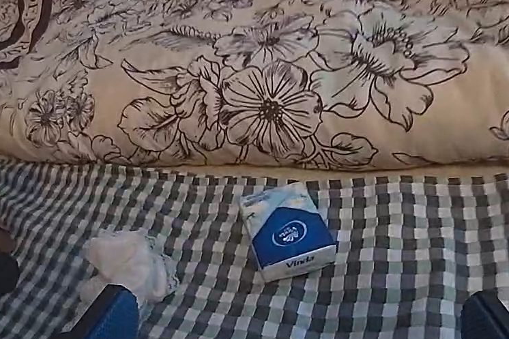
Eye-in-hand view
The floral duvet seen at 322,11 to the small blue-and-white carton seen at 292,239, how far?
22.9 centimetres
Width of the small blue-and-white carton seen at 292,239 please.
I'd estimate 5.2 centimetres.
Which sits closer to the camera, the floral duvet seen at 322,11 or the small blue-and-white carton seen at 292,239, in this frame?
The small blue-and-white carton is closer.
